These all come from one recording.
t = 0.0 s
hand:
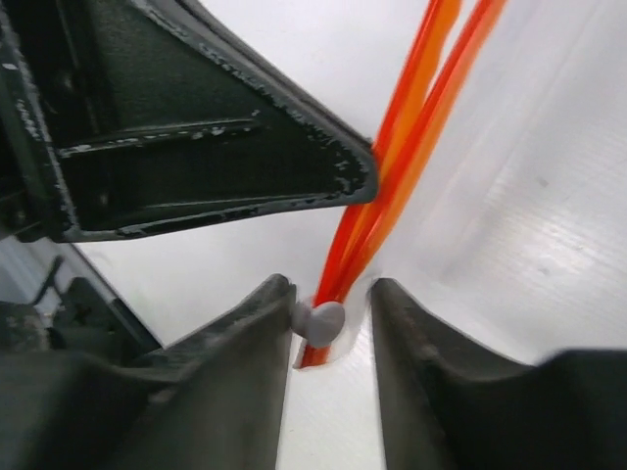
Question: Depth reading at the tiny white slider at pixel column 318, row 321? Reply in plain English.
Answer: From where the picture was taken, the tiny white slider at pixel column 318, row 321 is about 12.9 cm away.

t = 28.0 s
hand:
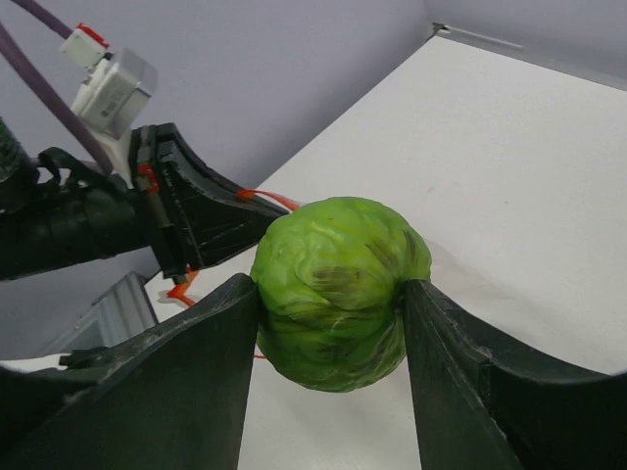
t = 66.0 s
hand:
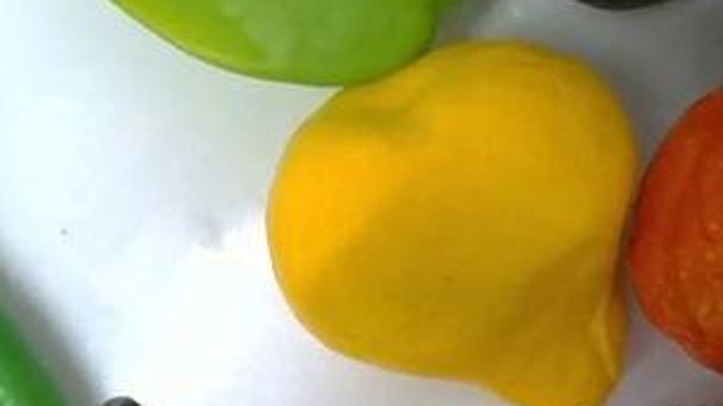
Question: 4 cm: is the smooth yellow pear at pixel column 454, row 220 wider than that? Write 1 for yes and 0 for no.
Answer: 1

